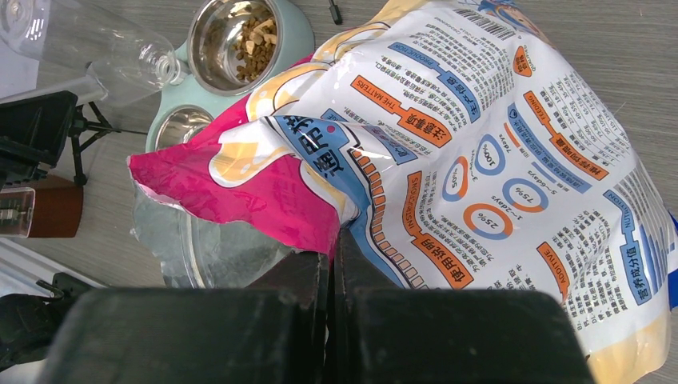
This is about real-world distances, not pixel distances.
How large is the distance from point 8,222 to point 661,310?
2.531 ft

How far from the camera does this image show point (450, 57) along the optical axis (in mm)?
192

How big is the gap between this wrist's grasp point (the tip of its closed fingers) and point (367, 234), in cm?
1.5

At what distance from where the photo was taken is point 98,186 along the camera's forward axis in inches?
22.38

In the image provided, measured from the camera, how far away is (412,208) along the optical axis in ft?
0.54

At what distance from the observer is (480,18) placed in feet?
0.72

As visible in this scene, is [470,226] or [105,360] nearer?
[105,360]

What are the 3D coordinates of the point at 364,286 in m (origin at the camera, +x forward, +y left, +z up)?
(0.082, -0.005, -0.022)

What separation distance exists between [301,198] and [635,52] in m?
0.38

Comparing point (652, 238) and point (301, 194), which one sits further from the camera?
point (652, 238)

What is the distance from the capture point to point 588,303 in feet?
0.64

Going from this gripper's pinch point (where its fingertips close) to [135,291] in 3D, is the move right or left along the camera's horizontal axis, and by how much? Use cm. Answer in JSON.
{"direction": "left", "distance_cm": 1.7}

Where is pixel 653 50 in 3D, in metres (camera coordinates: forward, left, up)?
(0.324, -0.295, 0.134)

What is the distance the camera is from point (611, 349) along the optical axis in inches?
7.66

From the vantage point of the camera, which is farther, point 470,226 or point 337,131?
point 470,226

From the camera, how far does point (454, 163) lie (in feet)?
0.59

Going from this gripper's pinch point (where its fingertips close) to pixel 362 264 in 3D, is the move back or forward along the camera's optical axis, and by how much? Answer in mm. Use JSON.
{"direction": "back", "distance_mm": 51}

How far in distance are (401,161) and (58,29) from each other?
34.7cm

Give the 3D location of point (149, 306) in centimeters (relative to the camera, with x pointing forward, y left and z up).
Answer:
(3.3, 1.9, -1.1)

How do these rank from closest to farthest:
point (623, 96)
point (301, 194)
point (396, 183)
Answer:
point (301, 194), point (396, 183), point (623, 96)

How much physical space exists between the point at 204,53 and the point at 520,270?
42.7 cm

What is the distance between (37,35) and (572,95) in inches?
16.69

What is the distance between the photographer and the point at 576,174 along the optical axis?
0.667 ft

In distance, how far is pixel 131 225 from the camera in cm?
54.6

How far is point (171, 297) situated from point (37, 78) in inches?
32.04

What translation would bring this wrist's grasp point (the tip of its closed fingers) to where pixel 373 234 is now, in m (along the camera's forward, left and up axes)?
(0.003, -0.017, -0.001)

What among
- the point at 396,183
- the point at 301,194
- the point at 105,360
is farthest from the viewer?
the point at 396,183
